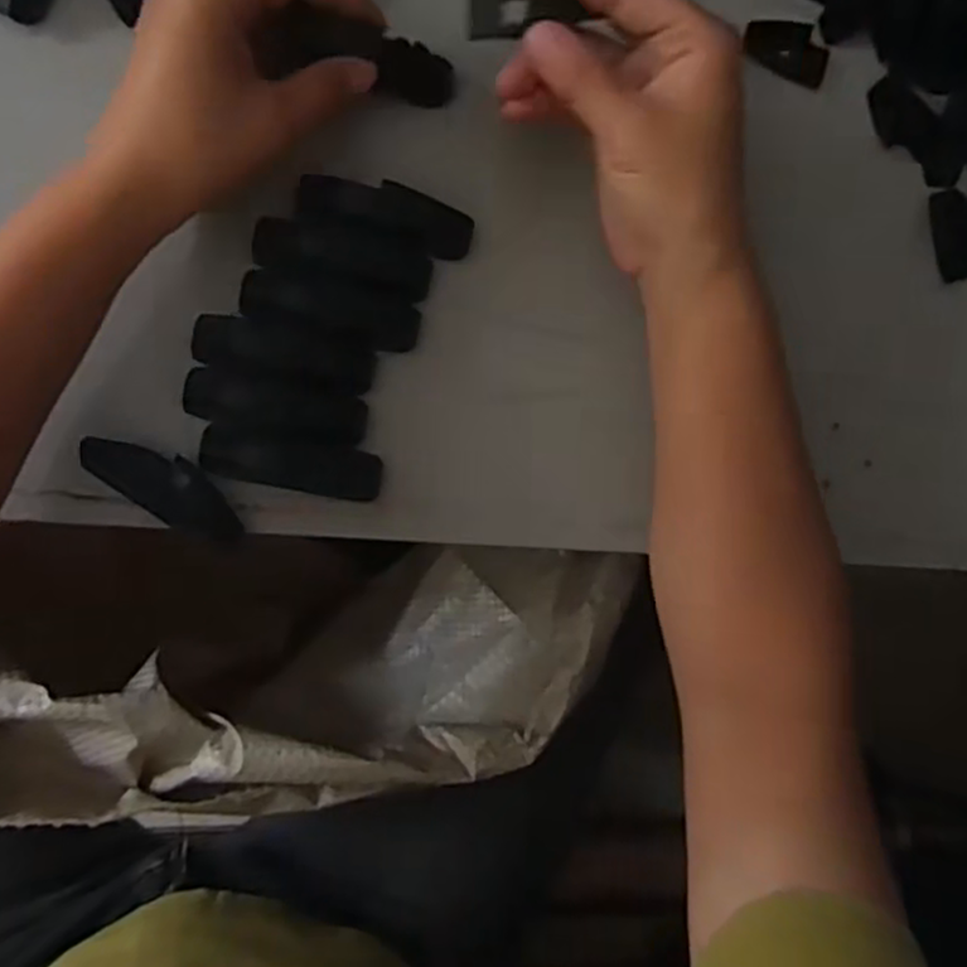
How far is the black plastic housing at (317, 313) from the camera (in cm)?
36.6
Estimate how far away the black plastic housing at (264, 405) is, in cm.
36.3
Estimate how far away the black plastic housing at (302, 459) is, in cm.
36.9
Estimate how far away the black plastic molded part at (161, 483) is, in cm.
35.4
